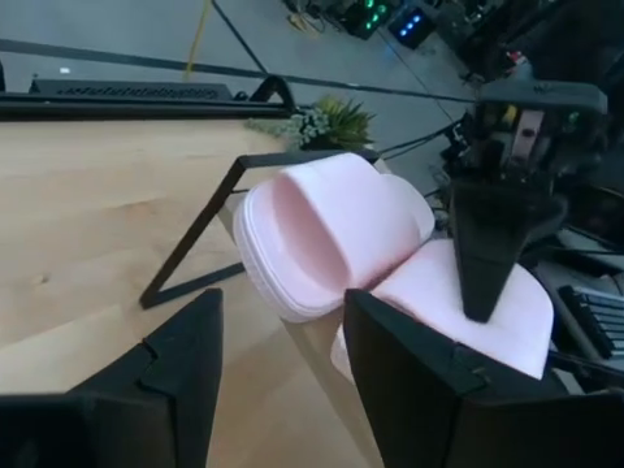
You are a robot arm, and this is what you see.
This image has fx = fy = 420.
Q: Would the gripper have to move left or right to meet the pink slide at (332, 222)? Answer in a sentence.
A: In the photo, the pink slide at (332, 222) is found to the right of the gripper.
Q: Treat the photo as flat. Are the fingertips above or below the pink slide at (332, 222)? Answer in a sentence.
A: In the photo, the fingertips are below the pink slide at (332, 222).
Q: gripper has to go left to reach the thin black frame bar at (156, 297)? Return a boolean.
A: True
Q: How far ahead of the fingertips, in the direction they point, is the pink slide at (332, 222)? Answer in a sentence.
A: In the pointing direction, the distance still to close between the jaws and the pink slide at (332, 222) is 6.4 in.
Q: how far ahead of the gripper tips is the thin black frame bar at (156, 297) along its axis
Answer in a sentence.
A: Measured along the approach axis, the fingertips are short of the thin black frame bar at (156, 297) by 9.9 in.
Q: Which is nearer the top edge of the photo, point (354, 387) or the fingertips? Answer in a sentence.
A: The fingertips are closer to the top edge than point (354, 387).
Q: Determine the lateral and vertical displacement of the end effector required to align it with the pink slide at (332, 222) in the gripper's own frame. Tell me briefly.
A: It's 1.6 in to the right and 1.1 in down.
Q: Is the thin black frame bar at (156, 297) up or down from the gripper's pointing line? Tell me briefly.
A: Shift down.
